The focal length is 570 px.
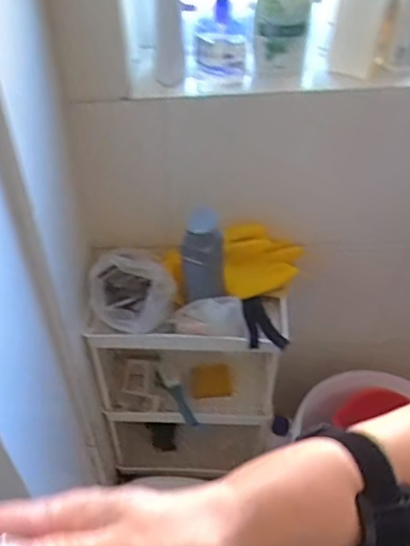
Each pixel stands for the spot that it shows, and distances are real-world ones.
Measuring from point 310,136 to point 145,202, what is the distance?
1.025 feet

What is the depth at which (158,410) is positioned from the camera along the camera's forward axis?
1.216 m

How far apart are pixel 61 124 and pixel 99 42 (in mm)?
159

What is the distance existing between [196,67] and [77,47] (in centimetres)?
21.1

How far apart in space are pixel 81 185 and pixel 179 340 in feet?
1.119

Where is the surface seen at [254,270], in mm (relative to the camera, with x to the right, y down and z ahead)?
(86, -1, 1072)

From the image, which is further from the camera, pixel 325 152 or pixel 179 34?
pixel 325 152

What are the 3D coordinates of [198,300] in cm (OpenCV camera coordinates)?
(-1.4, 5.2, 103.9)

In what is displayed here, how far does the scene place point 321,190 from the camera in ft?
4.031

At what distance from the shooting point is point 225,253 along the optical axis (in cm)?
105.0

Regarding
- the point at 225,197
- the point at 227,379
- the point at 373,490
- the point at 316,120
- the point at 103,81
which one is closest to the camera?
the point at 373,490

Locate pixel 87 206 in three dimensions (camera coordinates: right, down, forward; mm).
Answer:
(-225, -124, 1093)

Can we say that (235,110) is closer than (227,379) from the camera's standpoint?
Yes

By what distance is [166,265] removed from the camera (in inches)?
42.88

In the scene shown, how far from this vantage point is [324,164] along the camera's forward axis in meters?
1.158

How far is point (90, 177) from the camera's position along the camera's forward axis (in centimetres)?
105.7

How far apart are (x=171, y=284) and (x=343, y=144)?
1.301 feet

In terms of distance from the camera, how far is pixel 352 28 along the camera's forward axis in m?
0.907

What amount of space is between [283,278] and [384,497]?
78.5 cm

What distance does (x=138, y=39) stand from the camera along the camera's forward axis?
1.010 metres

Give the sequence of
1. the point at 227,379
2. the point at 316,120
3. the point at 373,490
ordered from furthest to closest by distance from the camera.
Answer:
the point at 227,379, the point at 316,120, the point at 373,490

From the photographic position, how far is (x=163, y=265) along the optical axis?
3.564ft
